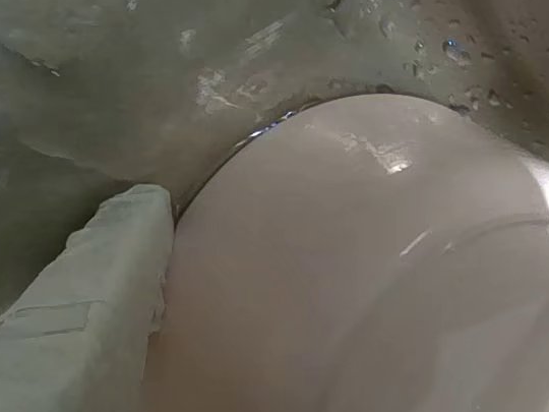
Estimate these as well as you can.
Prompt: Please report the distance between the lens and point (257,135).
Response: 5.5 inches

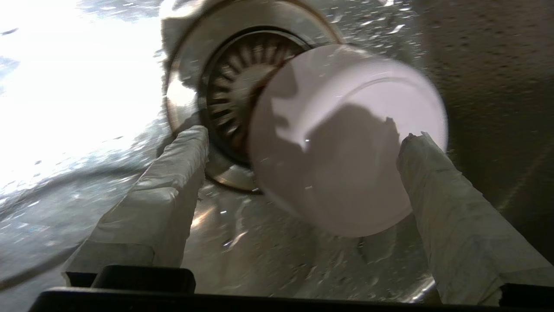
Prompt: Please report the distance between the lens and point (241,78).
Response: 6.6 inches

